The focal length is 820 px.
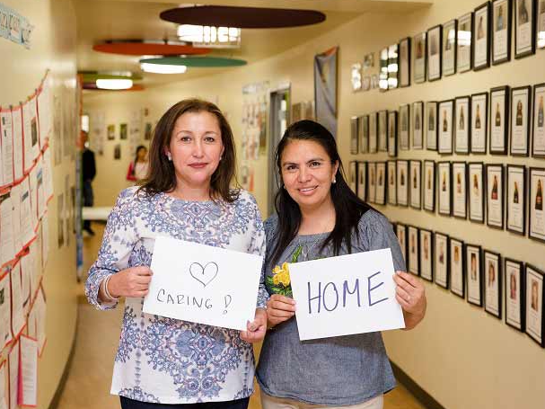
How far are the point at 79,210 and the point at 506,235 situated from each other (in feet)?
20.8

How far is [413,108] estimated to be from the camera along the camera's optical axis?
18.5 feet

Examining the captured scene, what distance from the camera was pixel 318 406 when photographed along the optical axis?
2.30 m

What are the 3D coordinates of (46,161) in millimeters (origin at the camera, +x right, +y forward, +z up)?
(-1231, 4439, 234)

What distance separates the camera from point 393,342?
6.26 metres

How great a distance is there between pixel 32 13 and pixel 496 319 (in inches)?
110

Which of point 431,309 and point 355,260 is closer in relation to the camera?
point 355,260

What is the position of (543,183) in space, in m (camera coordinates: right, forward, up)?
(1.17, 3.55, 0.09)

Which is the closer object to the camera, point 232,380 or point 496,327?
point 232,380

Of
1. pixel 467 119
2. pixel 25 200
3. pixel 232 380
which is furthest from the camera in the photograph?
pixel 467 119

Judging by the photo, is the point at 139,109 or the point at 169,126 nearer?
the point at 169,126

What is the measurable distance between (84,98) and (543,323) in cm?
1749

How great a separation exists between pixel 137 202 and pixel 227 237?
0.86 feet

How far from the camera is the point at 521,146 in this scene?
382cm

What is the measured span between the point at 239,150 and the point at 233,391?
11168 millimetres

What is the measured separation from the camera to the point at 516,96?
153 inches

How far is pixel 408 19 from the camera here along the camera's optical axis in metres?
5.76

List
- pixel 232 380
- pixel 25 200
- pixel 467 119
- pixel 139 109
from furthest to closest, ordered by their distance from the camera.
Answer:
1. pixel 139 109
2. pixel 467 119
3. pixel 25 200
4. pixel 232 380

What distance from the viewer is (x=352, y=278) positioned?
89.8 inches

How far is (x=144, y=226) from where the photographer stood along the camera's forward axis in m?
2.20

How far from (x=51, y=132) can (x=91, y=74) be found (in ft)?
31.6

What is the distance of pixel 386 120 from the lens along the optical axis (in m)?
6.27

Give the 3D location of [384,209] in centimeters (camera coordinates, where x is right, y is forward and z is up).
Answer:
(89, 652, -4)
